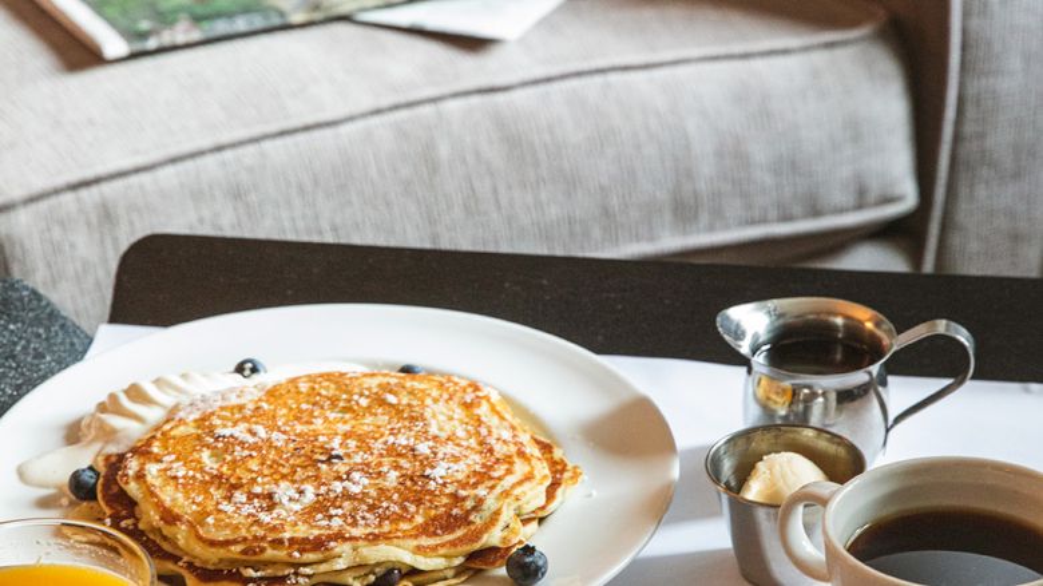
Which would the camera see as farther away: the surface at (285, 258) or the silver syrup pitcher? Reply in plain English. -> The surface at (285, 258) is more distant.
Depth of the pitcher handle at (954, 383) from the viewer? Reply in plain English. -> It's about 883 mm away.
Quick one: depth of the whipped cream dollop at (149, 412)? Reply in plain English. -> Roughly 862 mm from the viewpoint.
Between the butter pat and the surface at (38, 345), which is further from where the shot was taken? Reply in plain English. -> Probably the surface at (38, 345).
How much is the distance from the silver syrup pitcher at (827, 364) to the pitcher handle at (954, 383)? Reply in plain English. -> ~57 mm
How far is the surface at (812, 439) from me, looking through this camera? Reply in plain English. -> About 821 mm.
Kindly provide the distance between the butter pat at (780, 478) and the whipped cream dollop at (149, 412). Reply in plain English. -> I'd say 260 mm.
